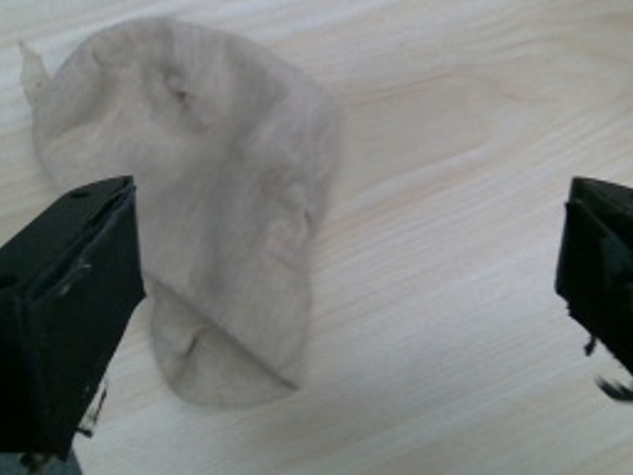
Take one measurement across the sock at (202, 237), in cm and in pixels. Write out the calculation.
Actual size ≈ 13.6 cm
Edge pixels: (166, 17), (231, 407)
Size in the image = sqrt((231 - 166)^2 + (407 - 17)^2) = 395 px
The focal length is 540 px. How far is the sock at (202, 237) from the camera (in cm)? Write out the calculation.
Distance from the camera = focal length * actual size / size in the image = 540 * 13.6 / 395 = 18.6 cm
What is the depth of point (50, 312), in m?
0.068
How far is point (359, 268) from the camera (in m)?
0.193
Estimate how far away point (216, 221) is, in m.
0.187
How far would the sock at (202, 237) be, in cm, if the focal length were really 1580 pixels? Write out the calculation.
Distance from the camera = focal length * actual size / size in the image = 1580 * 13.6 / 395 = 54.4 cm
